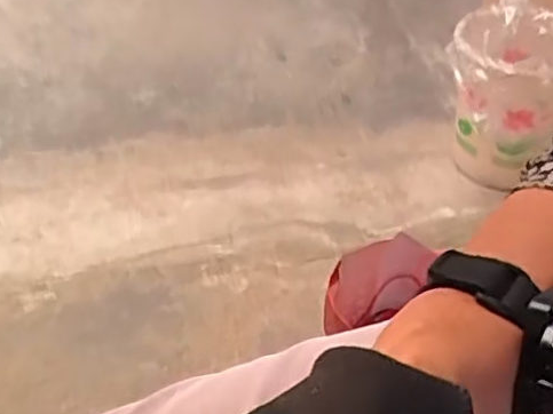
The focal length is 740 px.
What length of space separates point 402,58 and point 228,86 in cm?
33.1

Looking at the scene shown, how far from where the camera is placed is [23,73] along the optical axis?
4.780ft

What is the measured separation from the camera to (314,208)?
1.166 metres

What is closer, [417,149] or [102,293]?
[102,293]

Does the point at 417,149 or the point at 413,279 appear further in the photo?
the point at 417,149

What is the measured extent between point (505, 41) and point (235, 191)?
0.480 metres

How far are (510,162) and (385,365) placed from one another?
95.9 centimetres

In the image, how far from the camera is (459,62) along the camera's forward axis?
1054 millimetres

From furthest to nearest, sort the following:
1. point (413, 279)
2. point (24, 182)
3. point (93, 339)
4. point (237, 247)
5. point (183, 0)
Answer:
point (183, 0), point (24, 182), point (237, 247), point (93, 339), point (413, 279)

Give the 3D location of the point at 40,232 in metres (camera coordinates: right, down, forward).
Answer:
(-0.359, 0.039, 1.123)

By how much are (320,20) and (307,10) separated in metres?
0.044

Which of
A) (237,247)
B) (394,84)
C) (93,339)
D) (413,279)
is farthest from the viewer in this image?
(394,84)

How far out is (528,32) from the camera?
113.4 centimetres

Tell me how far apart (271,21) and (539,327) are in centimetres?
134.4

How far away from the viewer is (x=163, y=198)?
1.167m

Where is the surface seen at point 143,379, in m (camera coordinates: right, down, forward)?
(-0.175, 0.227, 0.969)

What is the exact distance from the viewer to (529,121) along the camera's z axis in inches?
41.75

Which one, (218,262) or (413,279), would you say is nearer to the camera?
(413,279)

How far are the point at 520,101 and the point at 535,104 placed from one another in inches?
1.05

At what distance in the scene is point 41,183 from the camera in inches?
47.70

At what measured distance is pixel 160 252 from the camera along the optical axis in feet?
3.543

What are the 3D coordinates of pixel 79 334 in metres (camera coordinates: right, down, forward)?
(-0.261, 0.169, 0.974)

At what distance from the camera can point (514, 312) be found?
286mm
